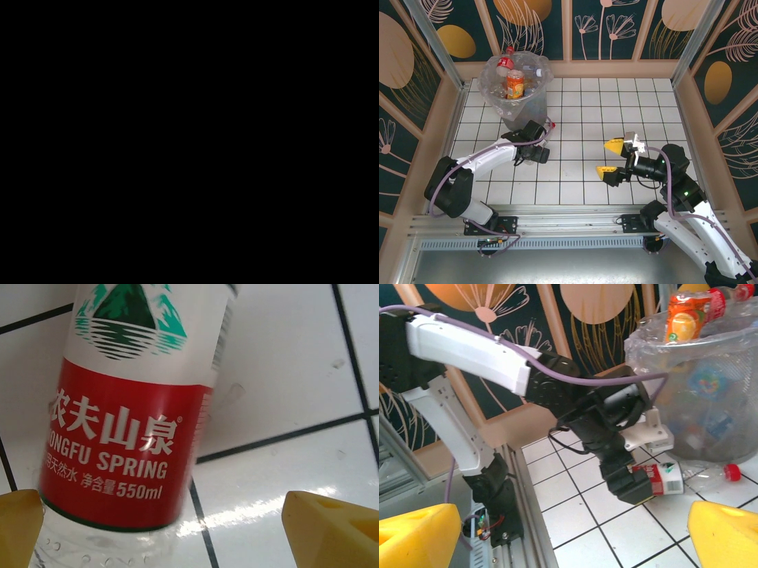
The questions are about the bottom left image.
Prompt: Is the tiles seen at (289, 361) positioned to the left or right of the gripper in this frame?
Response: right

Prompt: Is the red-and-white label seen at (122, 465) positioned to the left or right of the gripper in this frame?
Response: left

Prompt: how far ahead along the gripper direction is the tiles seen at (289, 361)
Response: 6.8 cm

